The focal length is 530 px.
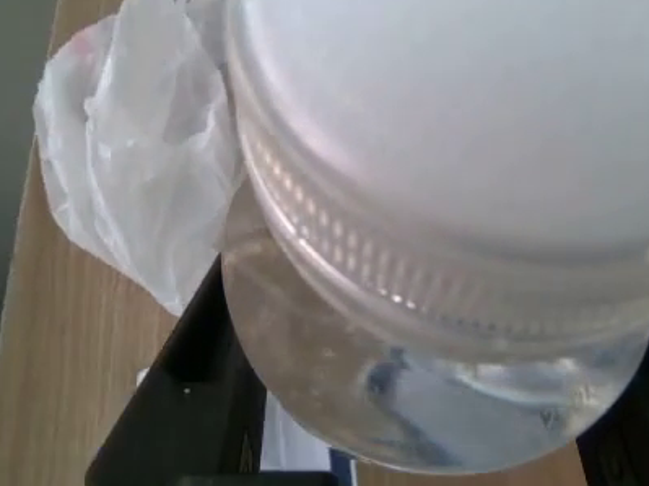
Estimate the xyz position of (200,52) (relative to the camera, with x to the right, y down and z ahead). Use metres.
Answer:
(-0.081, -0.125, 0.352)

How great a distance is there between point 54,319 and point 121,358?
0.05 m

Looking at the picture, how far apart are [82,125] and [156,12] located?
87 mm

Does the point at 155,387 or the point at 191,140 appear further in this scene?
the point at 191,140

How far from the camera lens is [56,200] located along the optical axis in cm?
34.4

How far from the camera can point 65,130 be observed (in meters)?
0.35

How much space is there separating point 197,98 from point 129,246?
10.2 centimetres

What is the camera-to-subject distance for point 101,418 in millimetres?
329

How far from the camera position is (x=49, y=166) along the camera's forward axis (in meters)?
0.35

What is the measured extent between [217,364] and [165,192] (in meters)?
0.24

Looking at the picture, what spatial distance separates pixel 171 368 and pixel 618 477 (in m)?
0.07

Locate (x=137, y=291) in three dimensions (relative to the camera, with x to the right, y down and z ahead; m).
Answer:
(-0.125, 0.033, 0.363)

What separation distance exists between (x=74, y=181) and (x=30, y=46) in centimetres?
97.4

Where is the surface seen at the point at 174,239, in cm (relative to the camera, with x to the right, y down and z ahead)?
(-8.6, -0.2, 31.2)

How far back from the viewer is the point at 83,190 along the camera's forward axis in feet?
1.11

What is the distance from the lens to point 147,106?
1.059ft

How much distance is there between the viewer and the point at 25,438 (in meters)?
0.31

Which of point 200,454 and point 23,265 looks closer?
point 200,454

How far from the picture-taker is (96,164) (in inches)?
12.49

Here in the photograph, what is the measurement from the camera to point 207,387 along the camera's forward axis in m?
0.08

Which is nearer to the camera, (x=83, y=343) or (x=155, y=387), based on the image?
(x=155, y=387)
